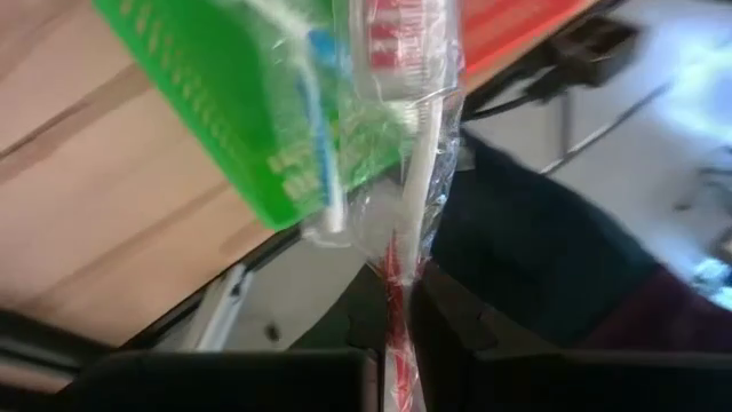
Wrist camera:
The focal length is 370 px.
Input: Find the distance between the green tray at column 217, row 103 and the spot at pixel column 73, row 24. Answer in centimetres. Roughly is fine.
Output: Approx. 7 cm
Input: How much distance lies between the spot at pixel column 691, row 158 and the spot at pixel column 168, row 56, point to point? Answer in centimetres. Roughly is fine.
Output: Approx. 351 cm
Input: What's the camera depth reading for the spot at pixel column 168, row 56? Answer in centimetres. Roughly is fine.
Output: Approx. 15 cm
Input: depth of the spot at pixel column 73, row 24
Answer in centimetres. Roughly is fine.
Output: Approx. 16 cm
